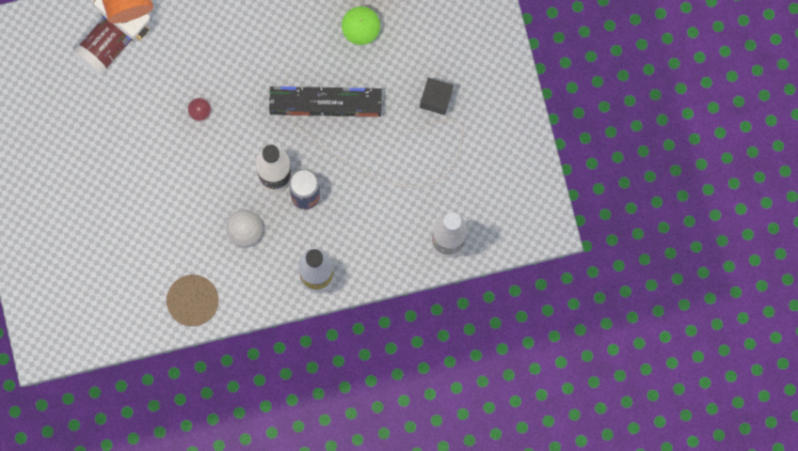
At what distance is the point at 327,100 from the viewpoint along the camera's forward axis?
170.39 inches

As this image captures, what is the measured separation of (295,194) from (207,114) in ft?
0.83

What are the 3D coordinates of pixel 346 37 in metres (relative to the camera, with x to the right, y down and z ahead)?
(-0.095, -0.344, 4.343)

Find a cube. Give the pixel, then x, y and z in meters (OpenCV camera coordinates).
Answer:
(436,96), at (0.067, -0.235, 4.319)

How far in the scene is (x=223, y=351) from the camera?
5.23 meters

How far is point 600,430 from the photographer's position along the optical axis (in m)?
5.22

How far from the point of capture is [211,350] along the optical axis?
17.162ft

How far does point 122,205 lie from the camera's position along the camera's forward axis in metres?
4.33

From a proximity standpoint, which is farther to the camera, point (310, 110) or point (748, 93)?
point (748, 93)

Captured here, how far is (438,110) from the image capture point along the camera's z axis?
4.33 meters

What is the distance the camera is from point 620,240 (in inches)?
208.06

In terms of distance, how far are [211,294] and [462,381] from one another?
106.8 centimetres

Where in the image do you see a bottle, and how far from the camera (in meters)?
(273, 168), 4.166 meters

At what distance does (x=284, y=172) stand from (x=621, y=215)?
4.271 feet

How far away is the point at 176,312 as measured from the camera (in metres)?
4.29

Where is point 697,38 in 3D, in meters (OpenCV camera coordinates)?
(0.673, -0.423, 5.362)

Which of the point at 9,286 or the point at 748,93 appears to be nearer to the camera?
the point at 9,286

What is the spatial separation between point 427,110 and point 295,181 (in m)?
0.32

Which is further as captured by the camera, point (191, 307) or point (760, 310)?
point (760, 310)
